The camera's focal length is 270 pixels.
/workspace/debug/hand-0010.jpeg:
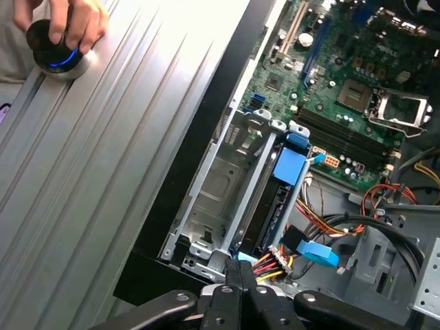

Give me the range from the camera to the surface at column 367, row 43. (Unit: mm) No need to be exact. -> Approximately 388 mm.
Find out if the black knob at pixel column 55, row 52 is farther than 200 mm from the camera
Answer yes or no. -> Yes
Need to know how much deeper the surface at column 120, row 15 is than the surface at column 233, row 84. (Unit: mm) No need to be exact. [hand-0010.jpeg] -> 188 mm, approximately.
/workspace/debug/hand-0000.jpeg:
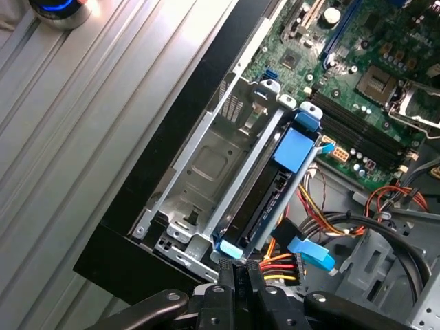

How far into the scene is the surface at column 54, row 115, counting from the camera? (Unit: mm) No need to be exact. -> I'd estimate 348 mm.
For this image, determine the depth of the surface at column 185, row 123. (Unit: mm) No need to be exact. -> Close to 175 mm.
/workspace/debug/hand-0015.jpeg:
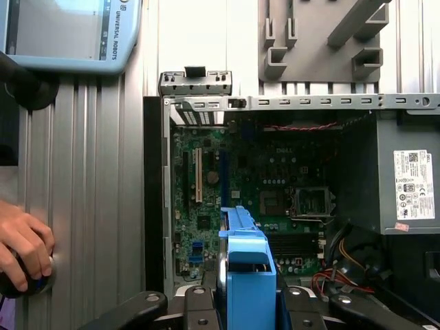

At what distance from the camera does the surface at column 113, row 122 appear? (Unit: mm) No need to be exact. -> Around 462 mm.
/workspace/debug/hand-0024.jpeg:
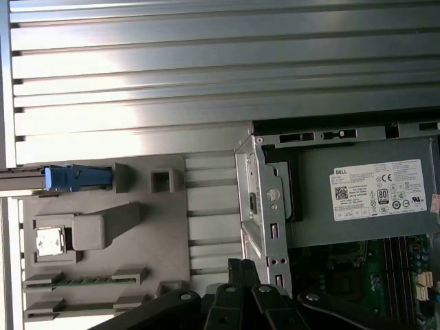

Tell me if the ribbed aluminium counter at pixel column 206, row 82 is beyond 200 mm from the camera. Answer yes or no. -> Yes
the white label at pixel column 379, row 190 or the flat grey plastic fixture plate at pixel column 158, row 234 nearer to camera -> The white label, by the look of it.
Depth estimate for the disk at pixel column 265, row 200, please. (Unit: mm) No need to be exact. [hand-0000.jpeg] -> 196 mm.
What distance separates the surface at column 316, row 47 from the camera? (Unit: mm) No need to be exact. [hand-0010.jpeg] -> Somewhere near 381 mm.
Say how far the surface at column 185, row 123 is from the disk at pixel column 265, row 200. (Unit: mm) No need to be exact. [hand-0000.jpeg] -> Best guess: 79 mm.
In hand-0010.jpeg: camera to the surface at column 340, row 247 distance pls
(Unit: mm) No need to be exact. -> The depth is 371 mm.
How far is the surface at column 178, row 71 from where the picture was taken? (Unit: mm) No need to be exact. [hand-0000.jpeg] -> The depth is 355 mm.
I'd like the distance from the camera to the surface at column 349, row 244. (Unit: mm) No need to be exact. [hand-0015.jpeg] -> 450 mm, roughly.
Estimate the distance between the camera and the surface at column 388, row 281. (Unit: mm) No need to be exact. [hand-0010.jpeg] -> 354 mm.
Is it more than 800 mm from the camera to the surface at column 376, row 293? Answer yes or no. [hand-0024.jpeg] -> No
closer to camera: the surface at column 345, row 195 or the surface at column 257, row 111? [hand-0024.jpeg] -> The surface at column 345, row 195 is in front.
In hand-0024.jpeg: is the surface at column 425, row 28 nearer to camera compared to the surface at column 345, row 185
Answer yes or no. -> No
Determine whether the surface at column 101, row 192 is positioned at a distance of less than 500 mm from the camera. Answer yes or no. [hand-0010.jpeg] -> Yes
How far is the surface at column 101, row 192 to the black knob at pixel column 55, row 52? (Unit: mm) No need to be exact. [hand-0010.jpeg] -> 191 mm
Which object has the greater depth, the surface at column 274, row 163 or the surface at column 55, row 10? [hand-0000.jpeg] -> My answer is the surface at column 55, row 10.
